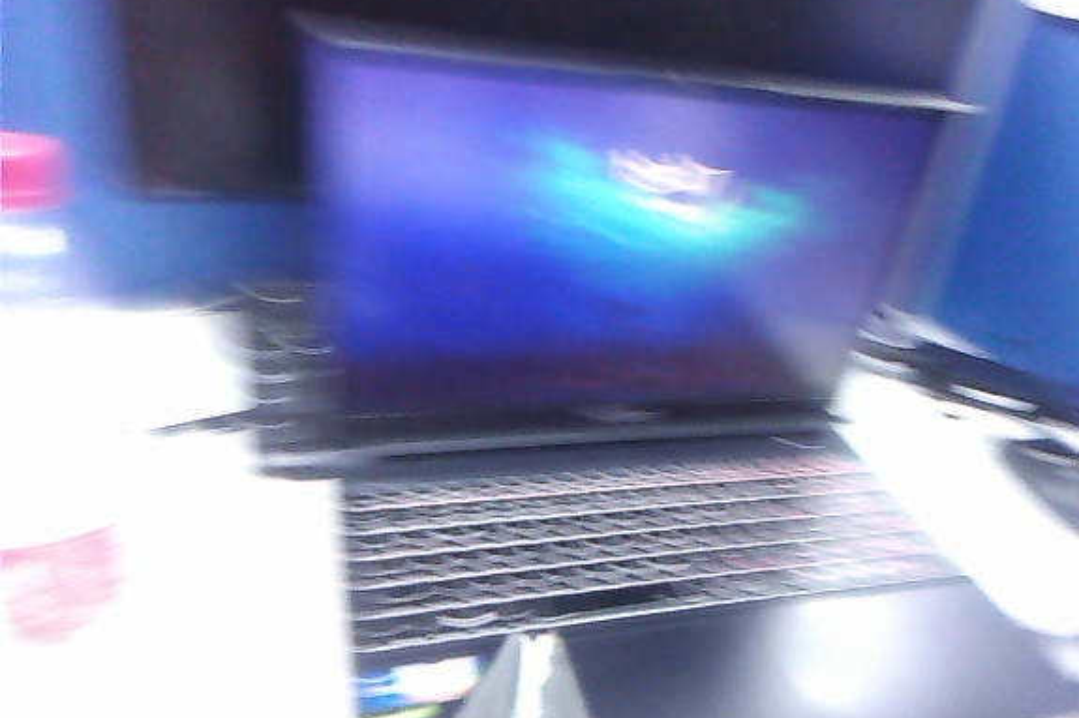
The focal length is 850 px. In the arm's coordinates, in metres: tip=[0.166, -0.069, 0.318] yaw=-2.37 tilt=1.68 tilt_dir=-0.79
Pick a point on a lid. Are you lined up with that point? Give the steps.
Lid: at (30, 156)
Where the gripper would land if lowered vertically: below the image
Offset right in the image ~ -0.178 m
Offset up in the image ~ 0.193 m
Image right, in the arm's axes = (cos(yaw), sin(yaw)) = (cos(-2.37), sin(-2.37)) = (-0.717, -0.697)
Image up, in the arm's axes = (-sin(yaw), cos(yaw)) = (0.697, -0.717)
Move = offset right * image right + offset up * image up = -0.178 * (-0.717, -0.697) + 0.193 * (0.697, -0.717) = (0.262, -0.014) m
Target = tip + move = (0.166, -0.069) + (0.262, -0.014) = (0.428, -0.083) m
Distance to move = sqrt(0.262**2 + (-0.014)**2) = 0.262 m
Lined up (within 0.02 m)? 0.262 >= 0.02, so no
